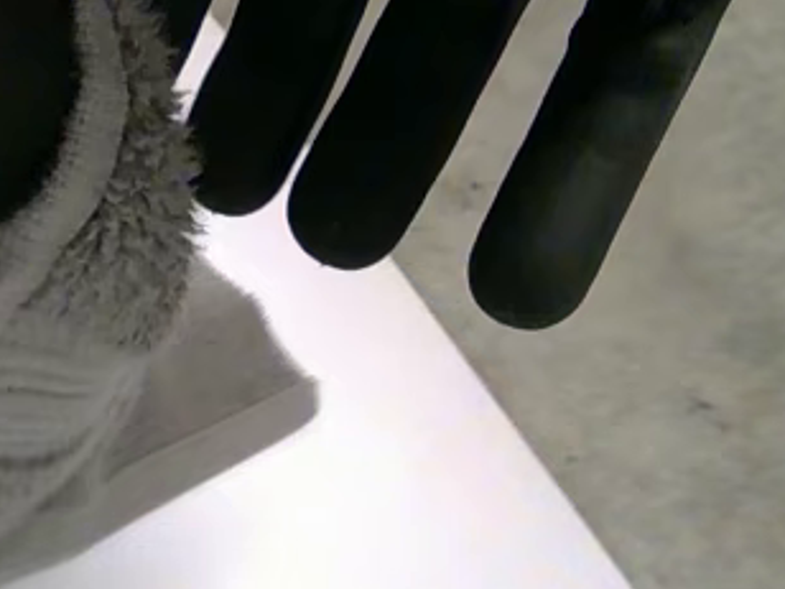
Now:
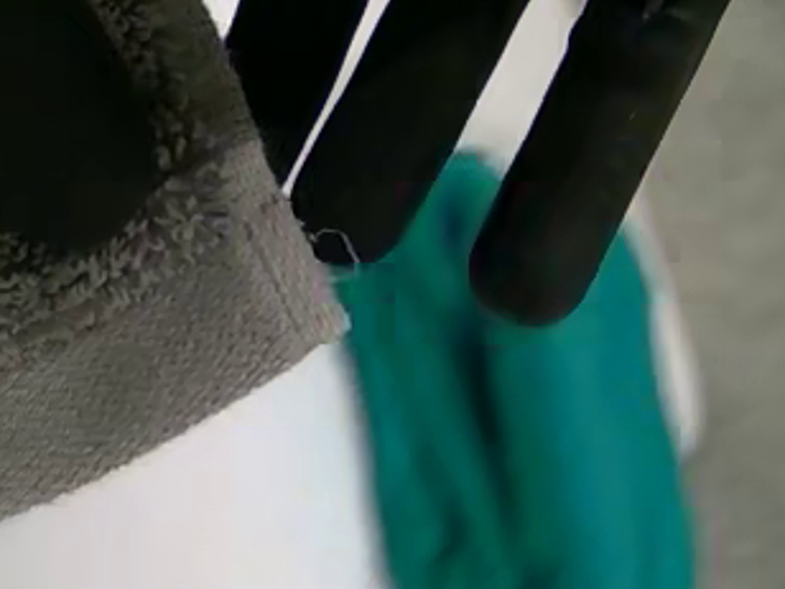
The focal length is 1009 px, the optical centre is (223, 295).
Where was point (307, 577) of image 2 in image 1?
out of view
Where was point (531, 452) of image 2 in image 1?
out of view
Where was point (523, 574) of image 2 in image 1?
out of view
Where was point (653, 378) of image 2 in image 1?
out of view
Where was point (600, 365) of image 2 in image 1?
out of view
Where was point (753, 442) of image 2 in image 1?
out of view
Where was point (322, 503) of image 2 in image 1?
out of view
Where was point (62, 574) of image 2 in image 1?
out of view
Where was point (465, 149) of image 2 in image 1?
out of view
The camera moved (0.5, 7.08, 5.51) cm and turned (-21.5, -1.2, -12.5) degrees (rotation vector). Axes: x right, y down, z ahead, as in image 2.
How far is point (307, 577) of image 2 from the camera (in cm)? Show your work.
Match in image 1: out of view, so can't triangulate
Estimated depth ≈ 28.8 cm
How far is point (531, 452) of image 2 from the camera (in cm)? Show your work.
Match in image 1: out of view, so can't triangulate
Estimated depth ≈ 28.9 cm
